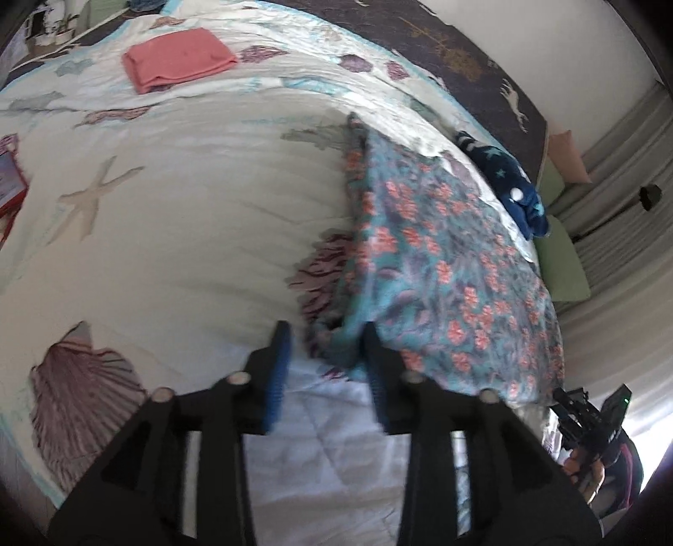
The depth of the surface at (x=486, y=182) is 19.2 in.
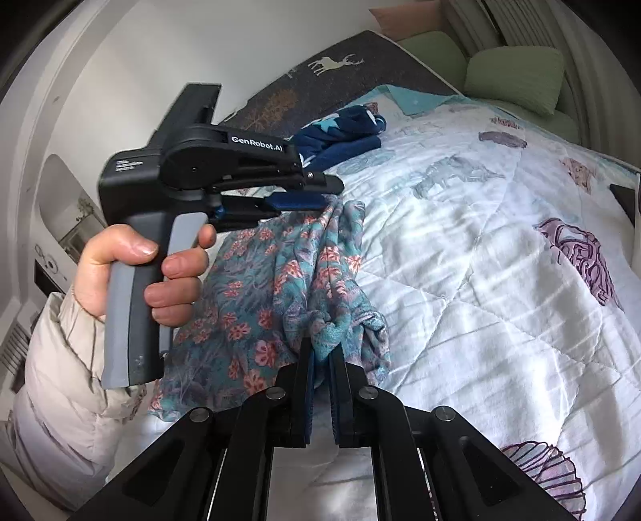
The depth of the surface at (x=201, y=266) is 5.3 in.
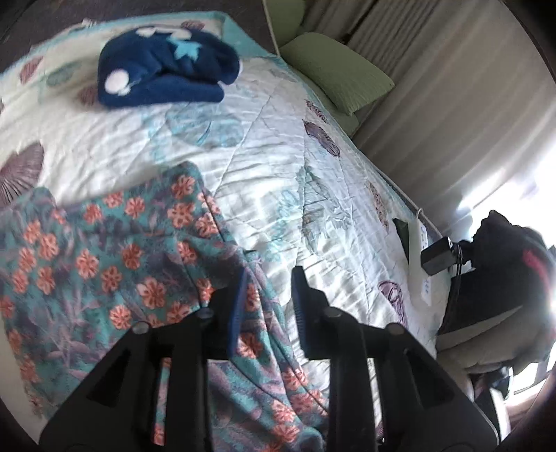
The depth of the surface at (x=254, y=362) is 4.1 in.
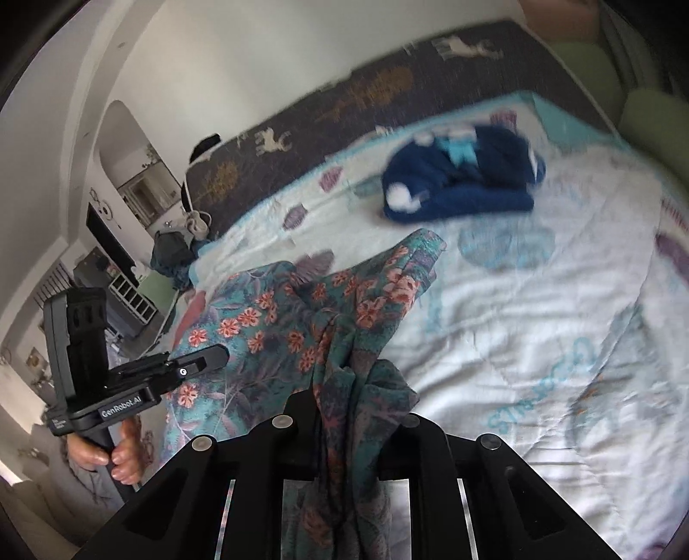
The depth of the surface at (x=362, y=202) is 26.2 in.
